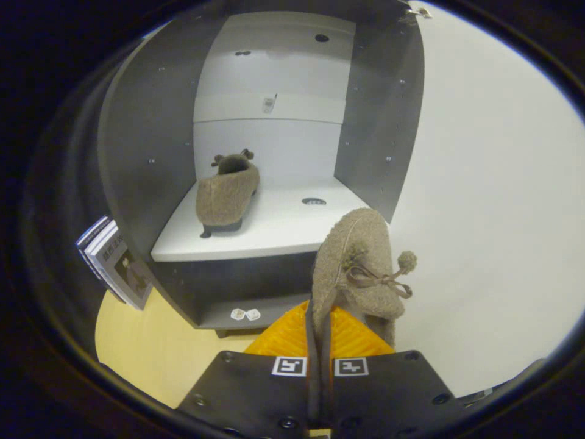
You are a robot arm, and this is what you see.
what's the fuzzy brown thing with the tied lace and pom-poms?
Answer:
a soft slipper-style shoe
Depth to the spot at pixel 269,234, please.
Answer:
Close to 222 mm.
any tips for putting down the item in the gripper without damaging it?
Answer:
Set it sole-down on a clear flat spot and open the jaws slowly so the lace doesn't snag.
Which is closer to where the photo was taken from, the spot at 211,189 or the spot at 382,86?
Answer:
The spot at 211,189 is in front.
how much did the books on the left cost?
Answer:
Can't tell, there's no way to know their price from the photo.
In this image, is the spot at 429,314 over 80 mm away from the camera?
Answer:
Yes
